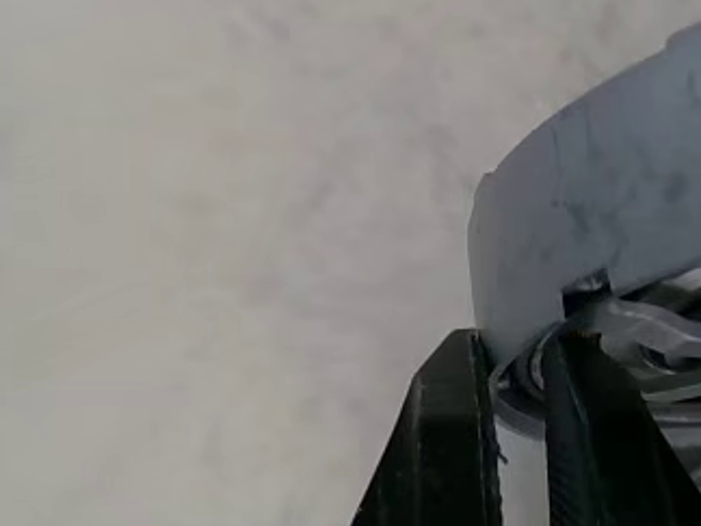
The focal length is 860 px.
**Please report the distance between the lens and the spot at (516, 291).
1: 3.0 cm 2: 14.7 cm 3: 8.6 cm 4: 5.1 cm**
3

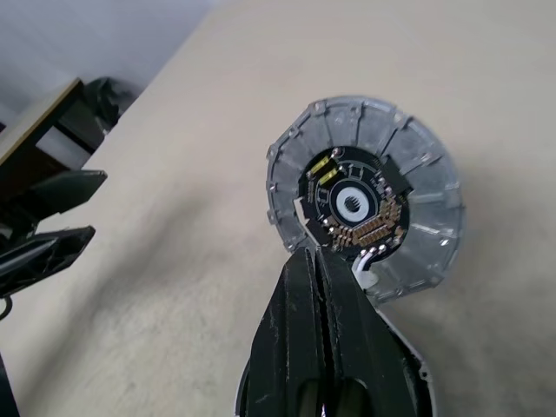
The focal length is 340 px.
**Please report the distance between the lens and the lid at (365, 204).
1: 59.0 cm 2: 21.9 cm 3: 35.9 cm 4: 13.3 cm**
4

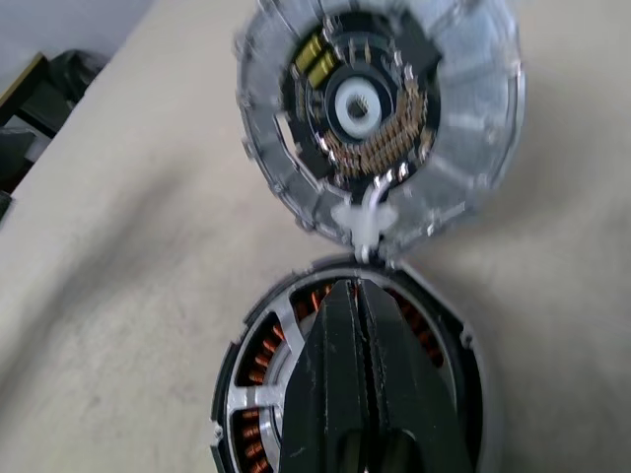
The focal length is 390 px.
**Please report the distance between the lens and the spoked rotor at (258, 368).
1: 12.0 cm 2: 5.5 cm**
1

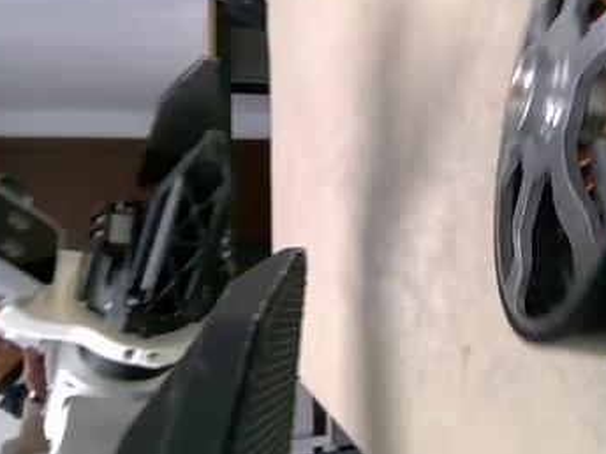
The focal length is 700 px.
**Please report the distance between the lens and the spot at (381, 340).
1: 15.8 cm 2: 34.6 cm 3: 75.8 cm**
2

